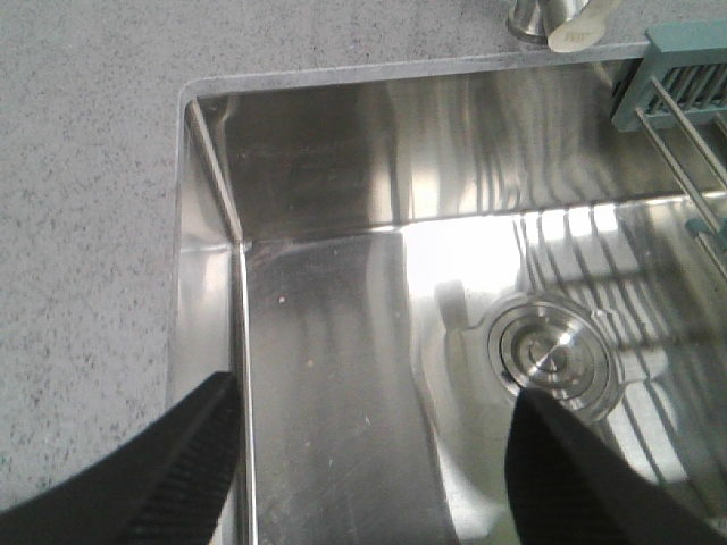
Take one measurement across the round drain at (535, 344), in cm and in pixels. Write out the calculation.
Physical size ≈ 11.7 cm
Edge pixels: (490, 329), (614, 372)
Apparent size = √((614 − 490)² + (372 − 329)²) = 131 px
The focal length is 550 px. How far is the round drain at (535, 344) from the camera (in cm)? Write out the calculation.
Distance from the camera = focal length × physical size ÷ apparent size = 550 × 11.7 ÷ 131 = 49.1 cm
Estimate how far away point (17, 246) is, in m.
0.323
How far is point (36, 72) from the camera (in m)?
0.413
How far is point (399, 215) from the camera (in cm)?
57.5
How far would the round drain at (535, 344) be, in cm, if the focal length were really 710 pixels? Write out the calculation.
Distance from the camera = focal length × physical size ÷ apparent size = 710 × 11.7 ÷ 131 = 63.4 cm
